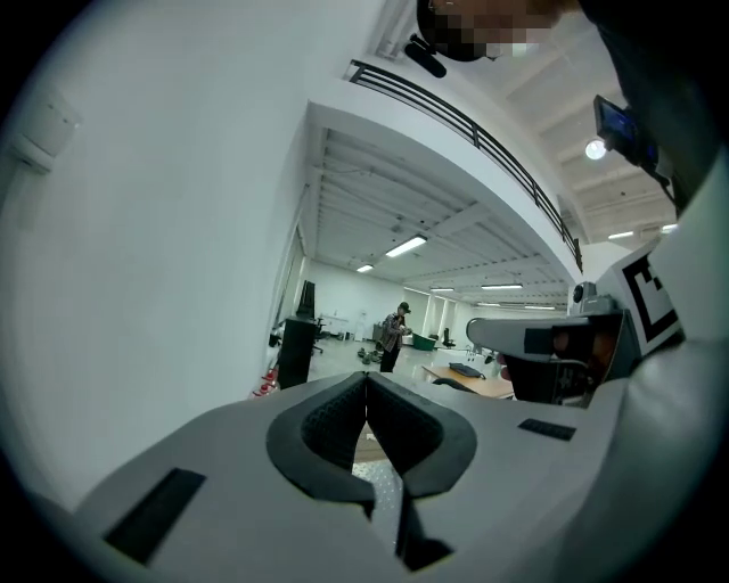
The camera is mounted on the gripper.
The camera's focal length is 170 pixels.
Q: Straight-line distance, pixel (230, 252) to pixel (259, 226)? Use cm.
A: roughly 34 cm
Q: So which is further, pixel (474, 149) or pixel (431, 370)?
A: pixel (431, 370)
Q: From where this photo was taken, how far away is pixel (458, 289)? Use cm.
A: roughly 554 cm
